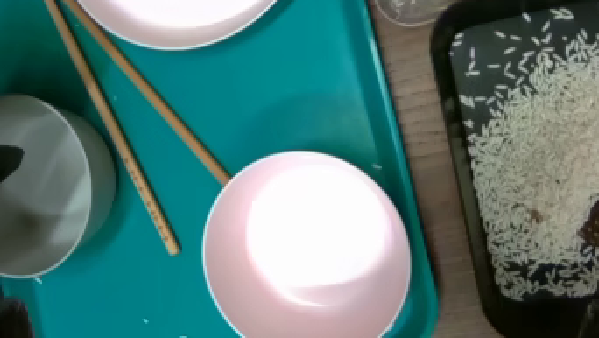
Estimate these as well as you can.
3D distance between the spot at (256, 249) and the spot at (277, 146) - 6.6 centimeters.
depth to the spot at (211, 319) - 39.1 centimeters.
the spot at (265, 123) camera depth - 36.7 centimeters.
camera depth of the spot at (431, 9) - 32.2 centimeters.
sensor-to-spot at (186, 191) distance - 38.6 centimeters.
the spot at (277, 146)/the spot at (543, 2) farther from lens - The spot at (277, 146).
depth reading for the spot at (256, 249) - 36.1 centimeters.
